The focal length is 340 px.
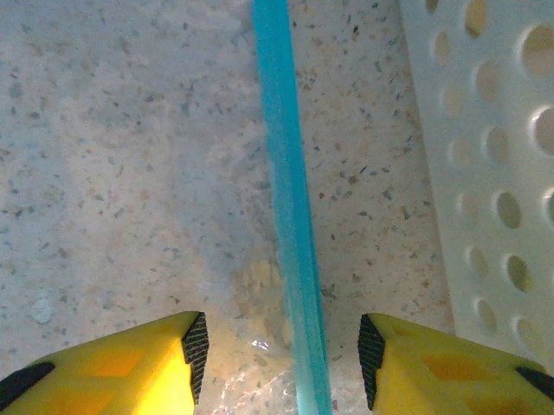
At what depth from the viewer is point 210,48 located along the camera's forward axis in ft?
0.36

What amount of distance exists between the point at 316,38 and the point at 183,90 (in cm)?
4.7

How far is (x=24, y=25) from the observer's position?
0.351 feet

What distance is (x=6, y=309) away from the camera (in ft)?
0.35

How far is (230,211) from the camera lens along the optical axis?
4.33 inches

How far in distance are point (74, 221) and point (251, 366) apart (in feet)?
0.24

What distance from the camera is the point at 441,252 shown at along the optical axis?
0.11 m

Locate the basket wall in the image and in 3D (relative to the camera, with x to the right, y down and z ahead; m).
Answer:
[485,174], at (0.049, -0.008, 0.079)

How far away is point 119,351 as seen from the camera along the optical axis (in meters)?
0.07

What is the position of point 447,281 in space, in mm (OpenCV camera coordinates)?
(55, 24, 108)

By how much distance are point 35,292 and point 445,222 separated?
0.13 meters

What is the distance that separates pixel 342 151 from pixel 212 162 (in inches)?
1.68

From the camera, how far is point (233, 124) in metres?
0.11

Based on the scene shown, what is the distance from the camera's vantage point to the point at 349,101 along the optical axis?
112 millimetres

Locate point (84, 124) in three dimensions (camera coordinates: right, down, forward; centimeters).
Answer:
(-6.2, -2.7, 10.8)
